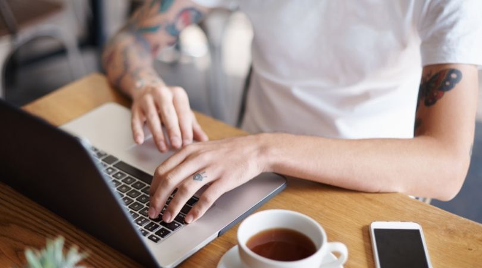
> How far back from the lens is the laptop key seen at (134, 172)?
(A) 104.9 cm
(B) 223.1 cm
(A) 104.9 cm
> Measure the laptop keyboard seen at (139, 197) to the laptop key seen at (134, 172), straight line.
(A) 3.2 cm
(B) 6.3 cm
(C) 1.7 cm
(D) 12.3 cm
(B) 6.3 cm
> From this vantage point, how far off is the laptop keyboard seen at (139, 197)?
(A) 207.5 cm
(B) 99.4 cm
(B) 99.4 cm
